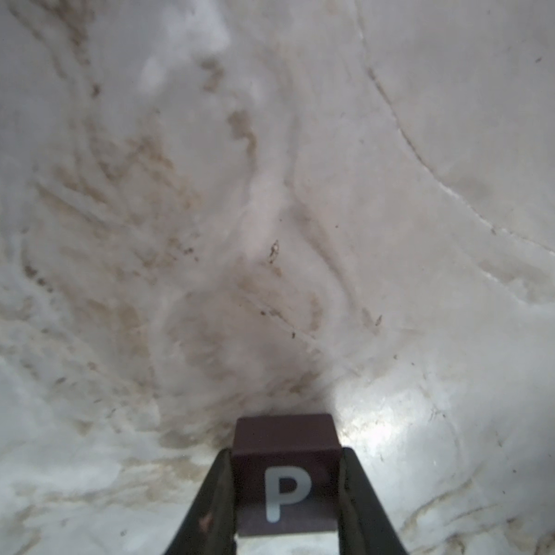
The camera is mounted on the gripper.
Say how far the tool tip is from the block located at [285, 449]. (Unit: cm)
Answer: 1.5 cm.
